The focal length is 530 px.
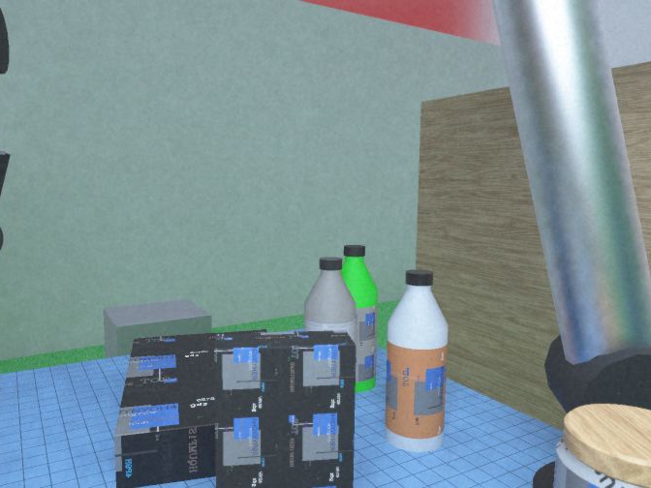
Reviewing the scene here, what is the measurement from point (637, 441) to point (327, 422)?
189 millimetres

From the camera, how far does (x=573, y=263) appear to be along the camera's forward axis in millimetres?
402

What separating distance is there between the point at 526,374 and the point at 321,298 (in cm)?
49.3

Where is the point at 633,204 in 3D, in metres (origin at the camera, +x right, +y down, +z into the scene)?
(0.226, -0.029, 0.393)

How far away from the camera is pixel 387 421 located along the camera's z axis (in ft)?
1.95

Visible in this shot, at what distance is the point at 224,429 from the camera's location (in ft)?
1.19

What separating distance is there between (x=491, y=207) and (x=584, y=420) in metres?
0.72

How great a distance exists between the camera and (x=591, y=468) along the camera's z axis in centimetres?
29.2

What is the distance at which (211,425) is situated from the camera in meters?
0.51

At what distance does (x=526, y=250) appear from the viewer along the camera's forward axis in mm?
937

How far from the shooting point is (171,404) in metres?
0.56

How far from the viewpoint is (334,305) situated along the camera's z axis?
0.66m

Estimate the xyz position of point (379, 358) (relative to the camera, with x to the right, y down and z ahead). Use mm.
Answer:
(88, 188, 872)
